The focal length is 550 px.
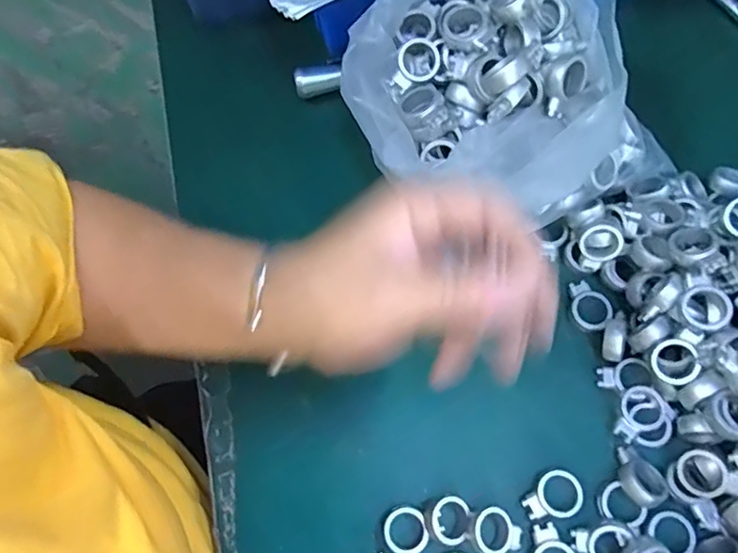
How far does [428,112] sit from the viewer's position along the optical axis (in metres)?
0.32

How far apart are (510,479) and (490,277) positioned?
176 mm

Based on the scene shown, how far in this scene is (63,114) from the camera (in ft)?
4.64

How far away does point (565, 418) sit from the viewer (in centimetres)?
34.1

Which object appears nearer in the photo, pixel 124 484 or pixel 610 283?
pixel 124 484

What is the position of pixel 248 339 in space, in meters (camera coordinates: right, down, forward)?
(-0.055, 0.029, 0.255)

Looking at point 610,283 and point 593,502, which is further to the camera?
point 610,283

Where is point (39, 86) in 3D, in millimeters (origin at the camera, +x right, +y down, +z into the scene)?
(-879, -508, 1493)

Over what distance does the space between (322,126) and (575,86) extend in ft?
0.65

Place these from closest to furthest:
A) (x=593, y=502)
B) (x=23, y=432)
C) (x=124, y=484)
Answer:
(x=23, y=432), (x=124, y=484), (x=593, y=502)

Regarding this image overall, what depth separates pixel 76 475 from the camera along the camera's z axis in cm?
20.0

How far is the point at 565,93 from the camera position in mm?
320

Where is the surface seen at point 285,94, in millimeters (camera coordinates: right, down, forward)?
(-66, -143, 440)

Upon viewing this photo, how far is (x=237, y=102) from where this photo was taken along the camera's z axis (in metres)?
0.45

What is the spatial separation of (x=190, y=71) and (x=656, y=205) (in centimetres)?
36.4

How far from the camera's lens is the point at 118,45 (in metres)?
1.51

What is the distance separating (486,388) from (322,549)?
0.443 ft

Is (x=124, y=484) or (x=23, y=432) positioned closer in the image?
(x=23, y=432)

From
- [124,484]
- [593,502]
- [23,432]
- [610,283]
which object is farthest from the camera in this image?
[610,283]

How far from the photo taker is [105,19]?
4.984 ft

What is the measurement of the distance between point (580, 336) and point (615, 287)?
0.04 meters

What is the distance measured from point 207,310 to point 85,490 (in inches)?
3.54

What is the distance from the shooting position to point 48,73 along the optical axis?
4.854 ft
